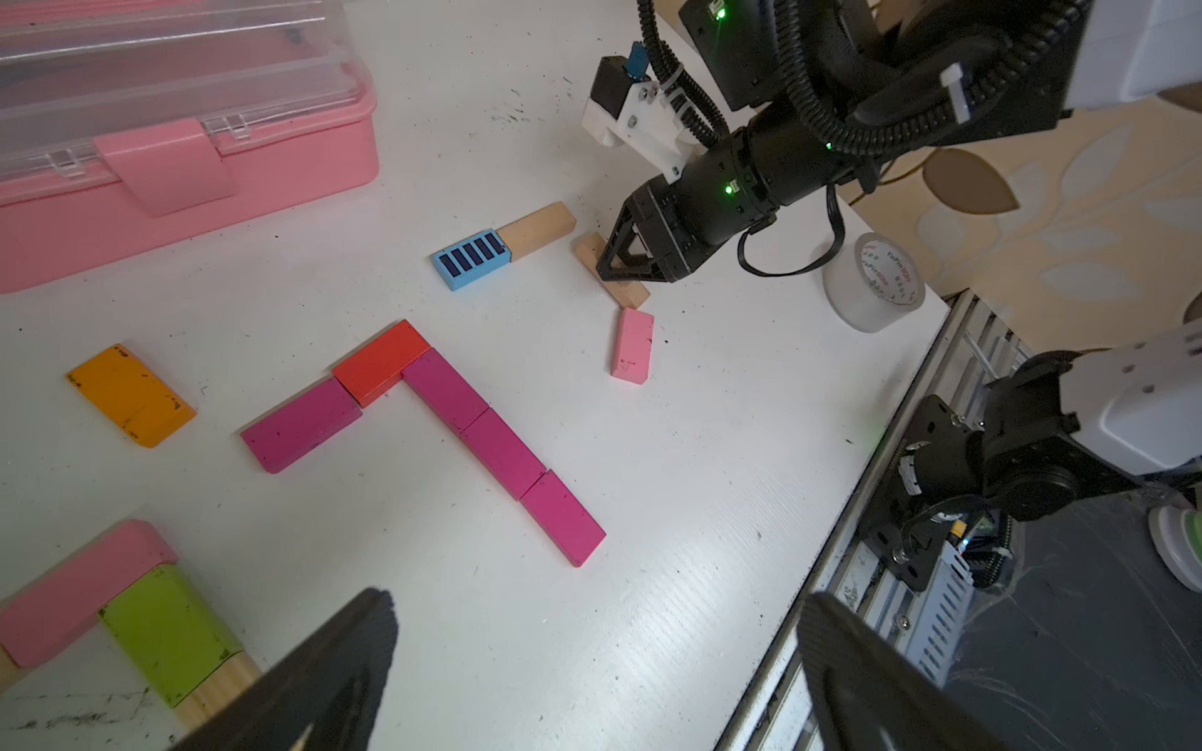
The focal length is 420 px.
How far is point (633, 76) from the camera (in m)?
0.287
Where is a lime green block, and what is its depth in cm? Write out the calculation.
Position in the image: (169, 629)
Endpoints: (131, 586), (206, 676)
Size in pixels = √((206 − 131)² + (676 − 586)²) = 117 px
Actual size ≈ 5.9 cm
Distance = focal length × actual size ÷ size in pixels = 420 × 5.9 ÷ 117 = 21.2 cm
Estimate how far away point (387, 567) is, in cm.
26.0
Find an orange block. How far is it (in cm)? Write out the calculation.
Position in the image: (369, 373)
Endpoints: (369, 343), (398, 382)
Size in pixels = √((398 − 369)² + (382 − 343)²) = 49 px
Actual size ≈ 3.3 cm
Distance = focal length × actual size ÷ size in pixels = 420 × 3.3 ÷ 49 = 28.3 cm
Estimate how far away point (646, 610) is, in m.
0.294
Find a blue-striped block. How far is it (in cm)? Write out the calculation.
Position in the image: (473, 256)
Endpoints: (440, 274), (503, 242)
Size in pixels = √((503 − 440)² + (274 − 242)²) = 71 px
Actual size ≈ 5.9 cm
Distance = focal length × actual size ÷ size in pixels = 420 × 5.9 ÷ 71 = 34.9 cm
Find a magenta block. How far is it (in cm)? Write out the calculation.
Position in the image: (323, 410)
Endpoints: (288, 403), (316, 446)
Size in pixels = √((316 − 288)² + (446 − 403)²) = 51 px
Actual size ≈ 3.2 cm
Distance = focal length × actual size ÷ size in pixels = 420 × 3.2 ÷ 51 = 26.4 cm
